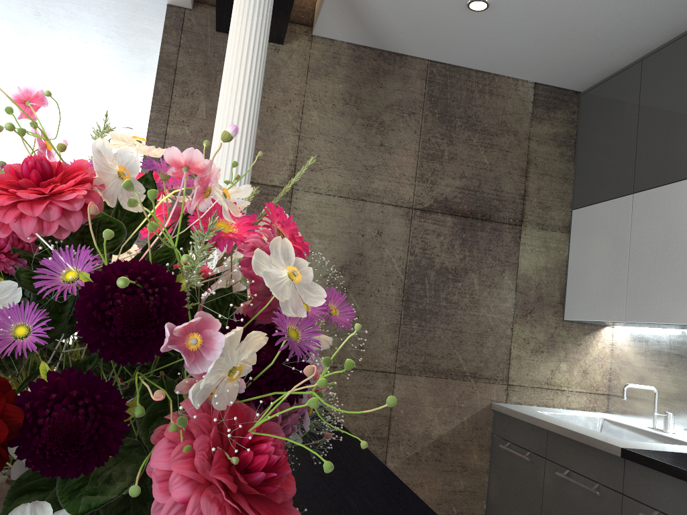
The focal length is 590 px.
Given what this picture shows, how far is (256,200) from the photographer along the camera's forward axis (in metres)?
3.47

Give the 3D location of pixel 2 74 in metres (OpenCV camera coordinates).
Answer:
(-2.84, -1.53, 4.96)

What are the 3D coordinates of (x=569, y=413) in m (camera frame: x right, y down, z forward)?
(1.36, 0.94, 3.57)

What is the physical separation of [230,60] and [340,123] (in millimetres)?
1414

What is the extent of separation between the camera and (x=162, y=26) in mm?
3749

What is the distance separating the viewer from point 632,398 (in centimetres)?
362

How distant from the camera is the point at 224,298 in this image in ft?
1.90

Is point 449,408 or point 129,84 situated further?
point 129,84

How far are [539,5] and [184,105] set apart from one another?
78.6 inches

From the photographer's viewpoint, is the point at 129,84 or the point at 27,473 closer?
the point at 27,473

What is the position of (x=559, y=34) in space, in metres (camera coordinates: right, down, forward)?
(1.19, -1.23, 3.28)

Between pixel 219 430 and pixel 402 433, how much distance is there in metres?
3.25

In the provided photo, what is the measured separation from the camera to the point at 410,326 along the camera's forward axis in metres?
3.61

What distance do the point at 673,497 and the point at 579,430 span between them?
2.22 feet

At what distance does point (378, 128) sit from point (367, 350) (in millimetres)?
1356

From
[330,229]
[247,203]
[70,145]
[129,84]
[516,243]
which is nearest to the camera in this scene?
[247,203]

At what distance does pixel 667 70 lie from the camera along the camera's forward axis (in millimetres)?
3175

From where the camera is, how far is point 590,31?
10.5ft

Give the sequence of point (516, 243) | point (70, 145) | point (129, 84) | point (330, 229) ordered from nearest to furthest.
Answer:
point (330, 229) < point (516, 243) < point (129, 84) < point (70, 145)

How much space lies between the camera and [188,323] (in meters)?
0.39

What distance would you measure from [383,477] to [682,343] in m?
2.59

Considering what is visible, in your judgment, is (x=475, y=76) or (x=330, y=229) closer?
(x=330, y=229)

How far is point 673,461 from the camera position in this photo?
91.3 inches
